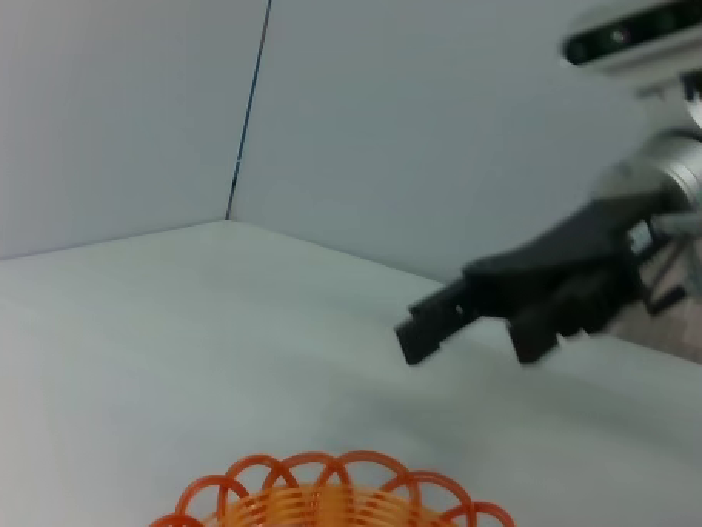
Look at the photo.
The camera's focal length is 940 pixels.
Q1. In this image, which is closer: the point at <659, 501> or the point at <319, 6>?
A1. point at <659, 501>

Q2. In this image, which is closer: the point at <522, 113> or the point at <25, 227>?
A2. point at <25, 227>

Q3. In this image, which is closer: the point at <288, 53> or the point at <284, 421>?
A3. point at <284, 421>

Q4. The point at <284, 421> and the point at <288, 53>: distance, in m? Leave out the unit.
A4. 0.443

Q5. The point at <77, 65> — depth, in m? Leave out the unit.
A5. 0.639

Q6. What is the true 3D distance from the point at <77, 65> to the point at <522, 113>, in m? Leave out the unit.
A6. 0.360

